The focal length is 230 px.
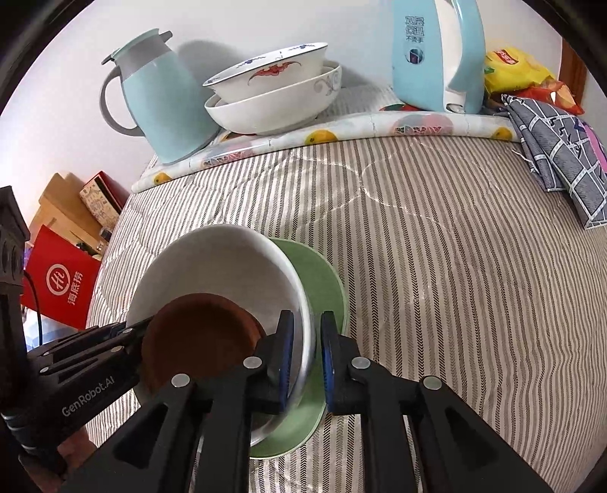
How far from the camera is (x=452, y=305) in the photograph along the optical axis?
0.478 feet

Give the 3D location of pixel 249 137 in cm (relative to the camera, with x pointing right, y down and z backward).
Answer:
(-7.8, -16.1, -27.5)

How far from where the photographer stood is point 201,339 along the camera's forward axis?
10.8 cm

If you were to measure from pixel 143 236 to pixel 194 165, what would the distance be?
0.402 ft

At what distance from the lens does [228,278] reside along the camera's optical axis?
0.14 m

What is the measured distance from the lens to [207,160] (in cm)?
27.4

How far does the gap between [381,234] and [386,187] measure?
0.174 feet

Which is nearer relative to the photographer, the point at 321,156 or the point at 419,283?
the point at 419,283

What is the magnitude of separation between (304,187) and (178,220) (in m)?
0.16

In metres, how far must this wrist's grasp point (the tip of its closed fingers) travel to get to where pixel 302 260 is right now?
0.04

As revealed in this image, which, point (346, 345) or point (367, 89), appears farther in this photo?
point (367, 89)

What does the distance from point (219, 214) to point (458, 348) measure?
0.26m

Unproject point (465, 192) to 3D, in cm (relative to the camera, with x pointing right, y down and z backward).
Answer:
(15.4, -6.5, -18.5)

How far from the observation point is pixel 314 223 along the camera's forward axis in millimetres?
205

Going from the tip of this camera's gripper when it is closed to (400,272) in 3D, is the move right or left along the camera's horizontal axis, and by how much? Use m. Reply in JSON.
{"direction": "right", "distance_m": 0.068}

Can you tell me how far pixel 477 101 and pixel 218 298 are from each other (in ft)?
1.25

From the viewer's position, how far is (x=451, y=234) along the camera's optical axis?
171 millimetres

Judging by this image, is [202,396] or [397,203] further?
[397,203]

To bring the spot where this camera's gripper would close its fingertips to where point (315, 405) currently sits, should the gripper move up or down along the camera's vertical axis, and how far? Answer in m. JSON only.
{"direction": "down", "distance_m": 0.037}

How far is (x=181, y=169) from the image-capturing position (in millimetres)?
287

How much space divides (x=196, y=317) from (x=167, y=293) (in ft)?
0.13

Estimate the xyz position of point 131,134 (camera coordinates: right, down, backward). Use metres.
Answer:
(-0.287, -0.202, -0.258)

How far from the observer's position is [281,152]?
265 mm

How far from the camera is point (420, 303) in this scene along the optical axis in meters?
0.15

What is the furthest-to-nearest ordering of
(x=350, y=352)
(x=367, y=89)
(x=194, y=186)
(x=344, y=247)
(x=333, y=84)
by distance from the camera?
(x=367, y=89)
(x=194, y=186)
(x=333, y=84)
(x=344, y=247)
(x=350, y=352)

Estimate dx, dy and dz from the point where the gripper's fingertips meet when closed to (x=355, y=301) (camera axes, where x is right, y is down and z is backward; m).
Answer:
(0.033, -0.005, -0.036)

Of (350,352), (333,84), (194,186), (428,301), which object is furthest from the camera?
(194,186)
